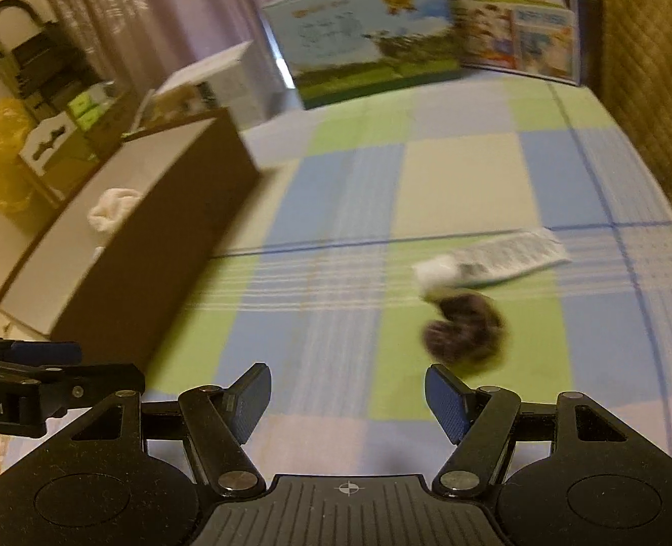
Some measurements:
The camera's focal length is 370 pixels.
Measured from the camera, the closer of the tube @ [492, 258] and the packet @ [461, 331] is the packet.
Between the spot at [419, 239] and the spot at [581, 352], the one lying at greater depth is the spot at [419, 239].
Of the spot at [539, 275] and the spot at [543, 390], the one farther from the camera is the spot at [539, 275].
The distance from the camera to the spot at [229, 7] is 1.236 m.
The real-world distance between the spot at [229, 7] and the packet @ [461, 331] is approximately 1.599 m.
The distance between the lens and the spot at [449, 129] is 0.450 m.
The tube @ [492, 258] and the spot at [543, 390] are 0.117 m apart.
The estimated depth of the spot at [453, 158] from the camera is 0.410 m.
